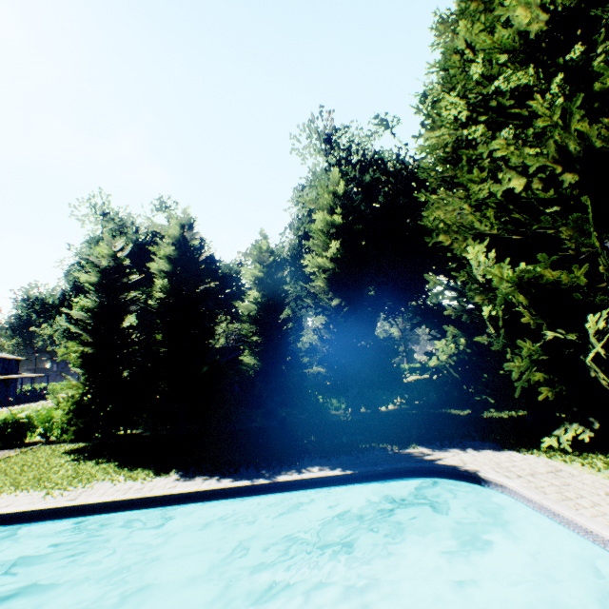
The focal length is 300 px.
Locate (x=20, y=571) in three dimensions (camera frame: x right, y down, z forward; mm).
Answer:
(-8257, 7759, 8852)

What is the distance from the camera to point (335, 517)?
10031 mm

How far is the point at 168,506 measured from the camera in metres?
9.56

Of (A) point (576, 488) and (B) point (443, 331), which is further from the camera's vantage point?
(B) point (443, 331)

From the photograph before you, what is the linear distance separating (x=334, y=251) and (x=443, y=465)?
13144 millimetres

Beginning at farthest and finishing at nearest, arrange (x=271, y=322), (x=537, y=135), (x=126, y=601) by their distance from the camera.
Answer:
(x=271, y=322) → (x=537, y=135) → (x=126, y=601)

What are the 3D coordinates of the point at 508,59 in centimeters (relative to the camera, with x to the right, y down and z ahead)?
(846, -1015, 1262)

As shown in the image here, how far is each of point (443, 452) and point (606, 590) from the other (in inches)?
219

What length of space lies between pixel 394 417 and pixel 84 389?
18.6 m

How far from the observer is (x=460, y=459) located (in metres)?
10.9

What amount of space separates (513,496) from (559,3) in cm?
1703

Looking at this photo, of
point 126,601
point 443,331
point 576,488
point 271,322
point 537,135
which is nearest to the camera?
point 576,488

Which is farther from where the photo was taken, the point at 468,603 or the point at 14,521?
the point at 14,521

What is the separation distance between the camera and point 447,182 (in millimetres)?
17297

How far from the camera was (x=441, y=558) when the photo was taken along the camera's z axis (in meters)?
8.81

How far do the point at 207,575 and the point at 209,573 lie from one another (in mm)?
71

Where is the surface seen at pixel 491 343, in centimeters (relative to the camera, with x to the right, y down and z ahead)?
(840, 177, 1368)

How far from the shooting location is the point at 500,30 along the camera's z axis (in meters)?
12.6

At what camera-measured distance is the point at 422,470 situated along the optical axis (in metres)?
10.5

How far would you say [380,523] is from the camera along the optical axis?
1014 centimetres

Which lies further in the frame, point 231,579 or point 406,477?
point 406,477

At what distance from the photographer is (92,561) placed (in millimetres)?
9086

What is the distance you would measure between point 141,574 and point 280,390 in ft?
32.7
